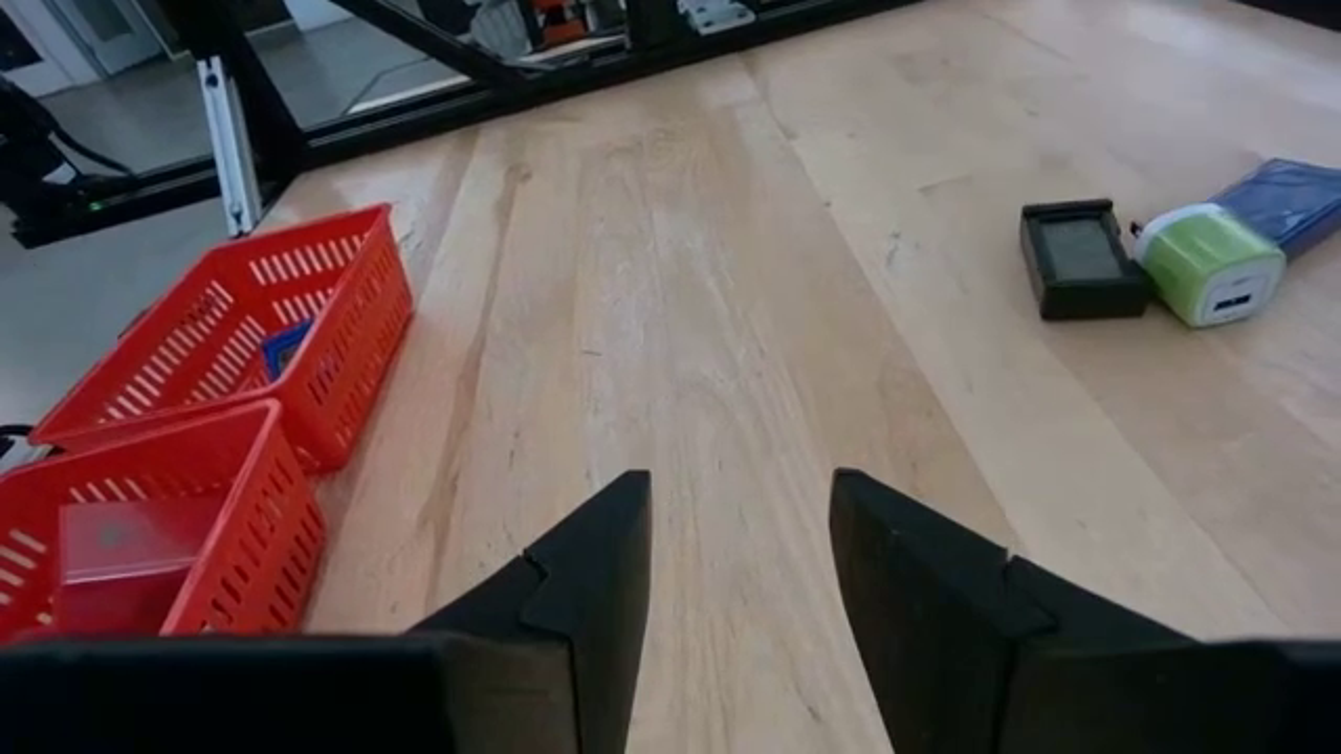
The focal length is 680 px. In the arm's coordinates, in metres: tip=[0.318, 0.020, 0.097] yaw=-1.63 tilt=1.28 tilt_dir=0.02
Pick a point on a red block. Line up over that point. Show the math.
Red block: pixel (133, 543)
Going straight down, the gripper lands: below the picture
Offset right in the picture ~ -0.199 m
Offset up in the picture ~ 0.060 m
Picture right, in the arm's axes = (cos(yaw), sin(yaw)) = (cos(-1.63), sin(-1.63)) = (-0.059, -0.998)
Picture up, in the arm's axes = (-sin(yaw), cos(yaw)) = (0.998, -0.059)
Move = offset right * picture right + offset up * picture up = -0.199 * (-0.059, -0.998) + 0.060 * (0.998, -0.059) = (0.072, 0.195) m
New position = tip + move = (0.318, 0.020) + (0.072, 0.195) = (0.390, 0.215) m
Length of the move = sqrt(0.072**2 + 0.195**2) = 0.208 m
Already lined up (within 0.02 m)? 0.208 >= 0.02, so no
